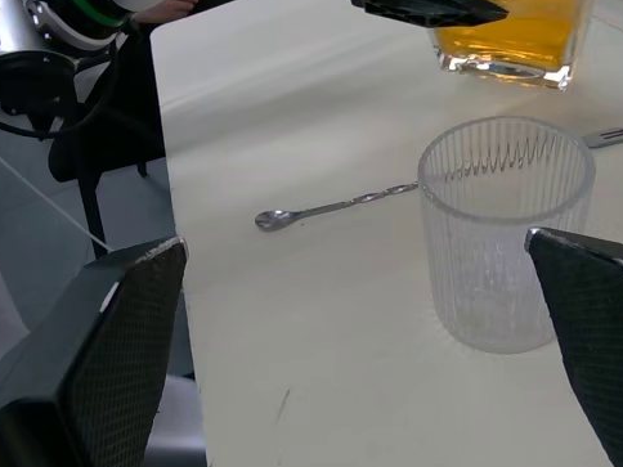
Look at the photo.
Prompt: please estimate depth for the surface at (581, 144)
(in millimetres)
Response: Roughly 200 millimetres from the viewpoint.

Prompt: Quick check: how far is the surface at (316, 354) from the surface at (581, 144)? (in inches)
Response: About 6.3 inches, straight-line.

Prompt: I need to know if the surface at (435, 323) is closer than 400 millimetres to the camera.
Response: yes

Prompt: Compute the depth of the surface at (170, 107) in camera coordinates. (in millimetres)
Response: I'd say 486 millimetres.

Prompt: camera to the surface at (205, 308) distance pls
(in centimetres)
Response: Depth: 30.5 centimetres.

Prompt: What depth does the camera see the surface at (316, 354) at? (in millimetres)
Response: Somewhere near 268 millimetres.

